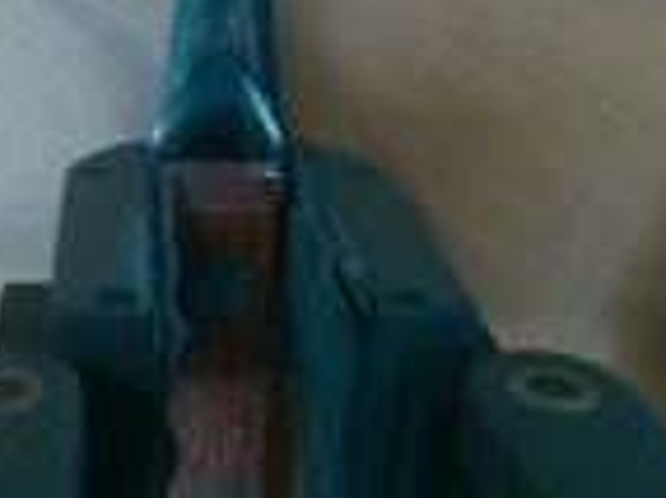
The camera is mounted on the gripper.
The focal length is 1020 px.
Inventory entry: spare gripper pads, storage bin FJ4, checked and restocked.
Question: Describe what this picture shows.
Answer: A blurry close-up shows dark gripper jaws with round holes around a brown, wood-like piece with a shiny blue-green part extending above it, against a pale grey and tan background.

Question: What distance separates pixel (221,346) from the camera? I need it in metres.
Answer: 0.092 meters

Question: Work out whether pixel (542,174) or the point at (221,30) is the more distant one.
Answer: Pixel (542,174)

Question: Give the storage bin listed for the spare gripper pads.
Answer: The spare gripper pads are listed in storage bin FJ4.

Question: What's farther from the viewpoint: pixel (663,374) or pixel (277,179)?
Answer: Pixel (663,374)

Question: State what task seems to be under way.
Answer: The gripper seems to be holding or grasping an object with a brown, wood-like part.

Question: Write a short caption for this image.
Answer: Close-up between dark gripper jaws

